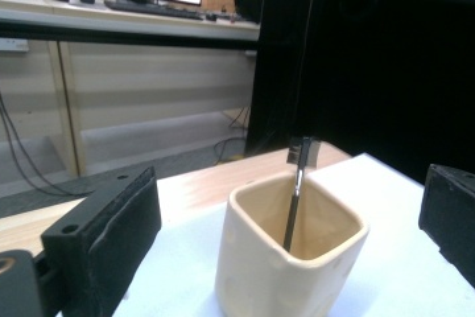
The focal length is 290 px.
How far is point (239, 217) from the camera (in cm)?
18.0
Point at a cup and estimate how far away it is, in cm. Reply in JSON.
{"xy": [286, 263], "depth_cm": 15.8}
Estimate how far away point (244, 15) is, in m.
2.031
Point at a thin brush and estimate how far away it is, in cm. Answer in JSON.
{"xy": [298, 192], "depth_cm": 22.8}
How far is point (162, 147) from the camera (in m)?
1.715
